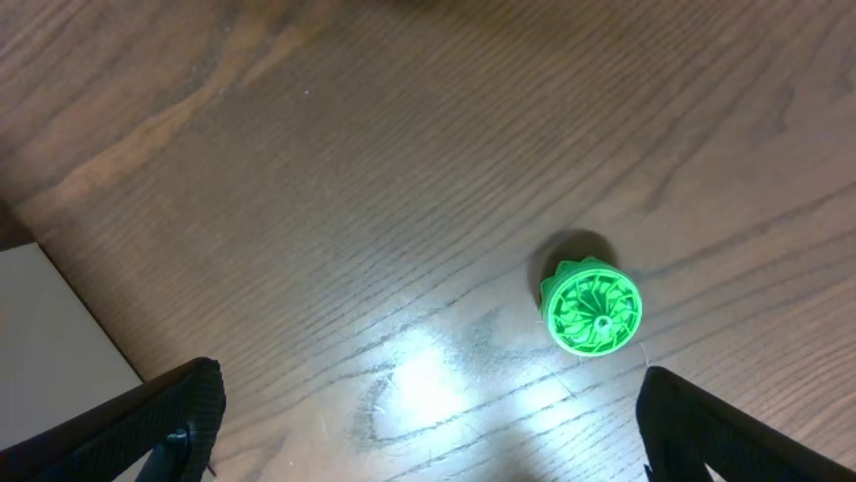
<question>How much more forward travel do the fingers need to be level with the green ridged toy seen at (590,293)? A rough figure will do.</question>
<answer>~5 inches</answer>
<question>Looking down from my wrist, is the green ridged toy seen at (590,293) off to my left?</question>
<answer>no</answer>
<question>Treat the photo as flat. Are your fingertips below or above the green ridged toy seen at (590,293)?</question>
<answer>below</answer>
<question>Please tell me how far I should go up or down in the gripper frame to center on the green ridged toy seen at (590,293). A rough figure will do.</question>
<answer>down by 2 inches</answer>
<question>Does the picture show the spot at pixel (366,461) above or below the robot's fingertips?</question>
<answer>below</answer>
